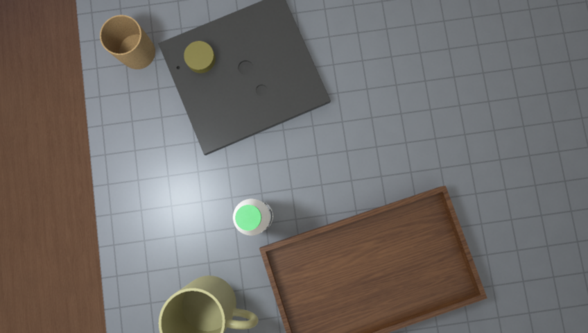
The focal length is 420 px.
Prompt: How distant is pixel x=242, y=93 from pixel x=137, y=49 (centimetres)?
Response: 16 cm

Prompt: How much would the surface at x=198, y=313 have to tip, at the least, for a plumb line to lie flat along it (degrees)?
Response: 90°

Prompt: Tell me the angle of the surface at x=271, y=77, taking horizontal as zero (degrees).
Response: 0°

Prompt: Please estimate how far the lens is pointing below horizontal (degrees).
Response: 84°

